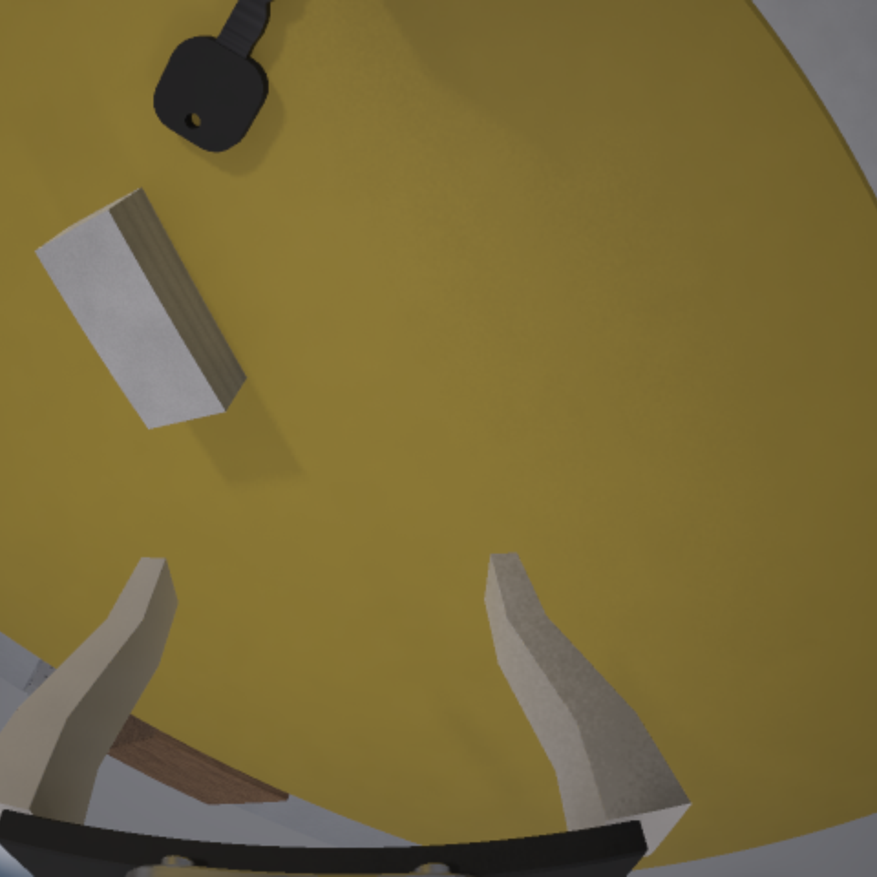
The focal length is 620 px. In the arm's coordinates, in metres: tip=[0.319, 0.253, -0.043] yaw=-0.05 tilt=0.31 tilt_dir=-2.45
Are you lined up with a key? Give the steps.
Key: pixel (216, 81)
Going straight down, the gripper lands at: (378, 423)
Error right in the picture: about -0.035 m
Error up in the picture: about 0.094 m
Picture right, in the arm's axes = (cos(yaw), sin(yaw)) = (cos(-0.05), sin(-0.05)) = (0.999, -0.050)
Picture up, in the arm's axes = (-sin(yaw), cos(yaw)) = (0.050, 0.999)
Move = error right * picture right + error up * picture up = -0.035 * (0.999, -0.050) + 0.094 * (0.050, 0.999) = (-0.030, 0.096) m
New position = tip + move = (0.319, 0.253) + (-0.030, 0.096) = (0.289, 0.349) m
Length of the move = sqrt((-0.030)^2 + 0.096^2) = 0.101 m
Lined up (within 0.02 m)? 0.101 >= 0.02, so no
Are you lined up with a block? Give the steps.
Block: pixel (143, 313)
Going straight down, the gripper lands at: (378, 423)
Error right in the picture: about -0.057 m
Error up in the picture: about 0.040 m
Picture right, in the arm's axes = (cos(yaw), sin(yaw)) = (cos(-0.05), sin(-0.05)) = (0.999, -0.050)
Picture up, in the arm's axes = (-sin(yaw), cos(yaw)) = (0.050, 0.999)
Move = error right * picture right + error up * picture up = -0.057 * (0.999, -0.050) + 0.040 * (0.050, 0.999) = (-0.055, 0.043) m
New position = tip + move = (0.319, 0.253) + (-0.055, 0.043) = (0.264, 0.296) m
Length of the move = sqrt((-0.055)^2 + 0.043^2) = 0.070 m
Lined up (within 0.02 m)? 0.070 >= 0.02, so no
